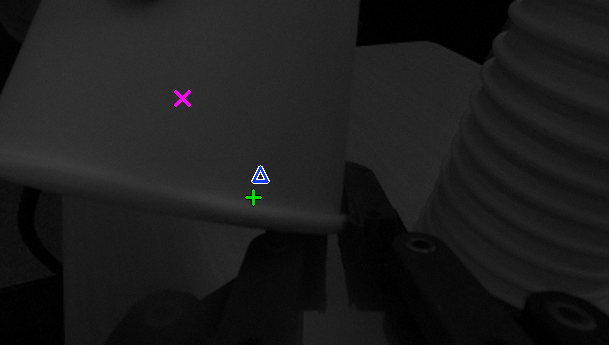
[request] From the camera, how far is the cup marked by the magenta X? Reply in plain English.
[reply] Estimated at 6.6cm.
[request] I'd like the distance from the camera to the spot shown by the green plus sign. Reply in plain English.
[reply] Close to 7.0cm.
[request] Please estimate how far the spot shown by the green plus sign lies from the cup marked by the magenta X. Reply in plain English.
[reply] About 2.4cm.
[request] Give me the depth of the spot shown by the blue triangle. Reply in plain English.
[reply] The depth is 7.1cm.
